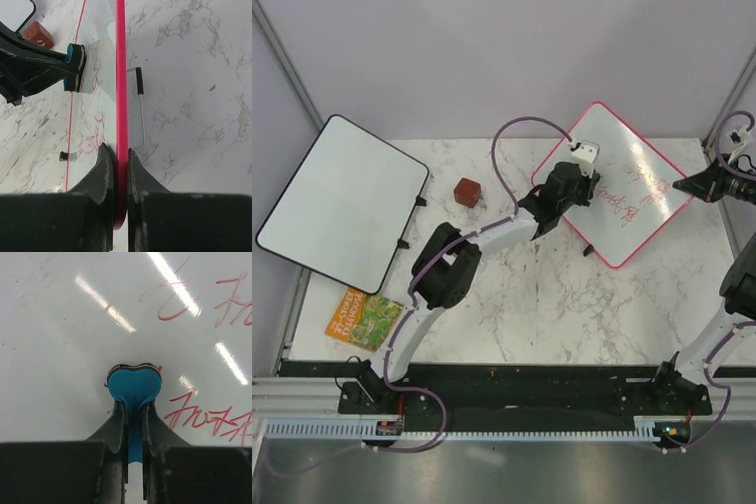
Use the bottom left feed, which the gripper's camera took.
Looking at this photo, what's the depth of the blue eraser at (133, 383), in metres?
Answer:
0.126 metres
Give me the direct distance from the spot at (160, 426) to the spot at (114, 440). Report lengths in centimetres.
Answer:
2.6 centimetres
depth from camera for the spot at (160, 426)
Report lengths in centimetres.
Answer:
9.5 centimetres
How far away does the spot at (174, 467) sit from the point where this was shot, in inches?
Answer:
1.3 inches
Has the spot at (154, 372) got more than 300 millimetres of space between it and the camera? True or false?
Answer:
false
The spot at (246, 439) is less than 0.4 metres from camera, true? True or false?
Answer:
true
